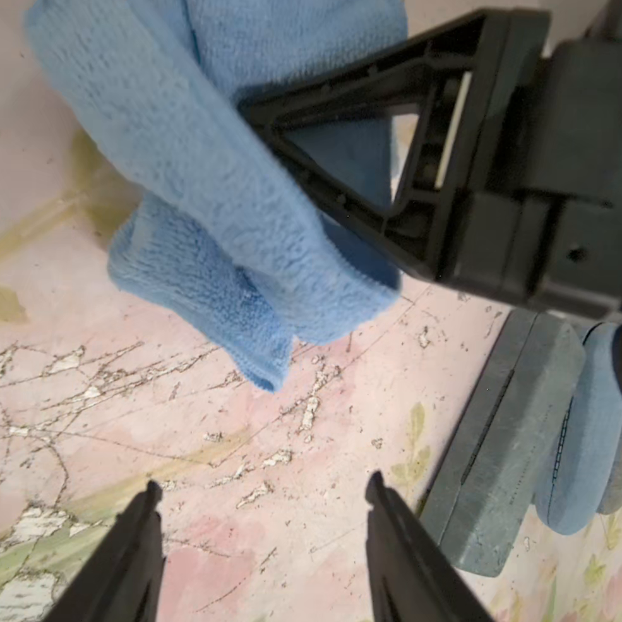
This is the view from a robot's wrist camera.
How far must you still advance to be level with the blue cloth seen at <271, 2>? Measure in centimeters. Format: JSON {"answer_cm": 9.3}
